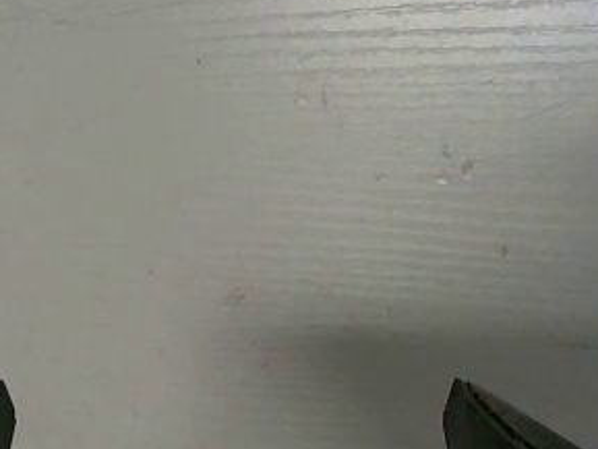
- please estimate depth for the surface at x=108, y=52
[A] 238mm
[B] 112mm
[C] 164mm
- A
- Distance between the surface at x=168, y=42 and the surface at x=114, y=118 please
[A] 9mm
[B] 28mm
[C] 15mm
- B
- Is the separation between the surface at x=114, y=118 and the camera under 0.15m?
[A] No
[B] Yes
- A
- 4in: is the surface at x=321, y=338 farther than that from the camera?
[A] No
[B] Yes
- B
